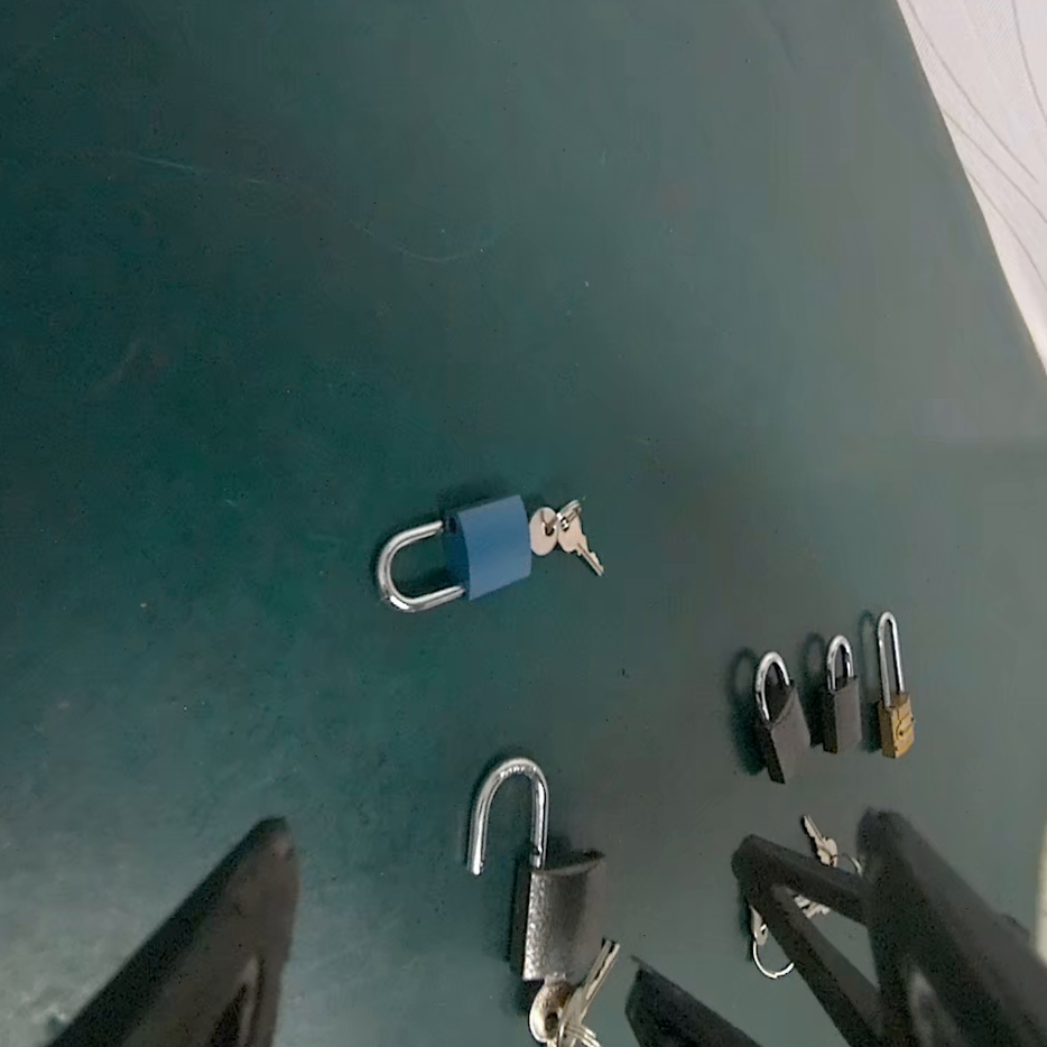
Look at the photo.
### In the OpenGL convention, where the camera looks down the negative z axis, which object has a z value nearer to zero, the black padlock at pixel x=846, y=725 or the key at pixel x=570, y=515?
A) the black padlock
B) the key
B

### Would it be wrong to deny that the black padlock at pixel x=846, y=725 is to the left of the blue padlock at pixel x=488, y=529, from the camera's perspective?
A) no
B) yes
A

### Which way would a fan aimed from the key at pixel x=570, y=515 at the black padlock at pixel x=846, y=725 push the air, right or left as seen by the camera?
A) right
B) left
A

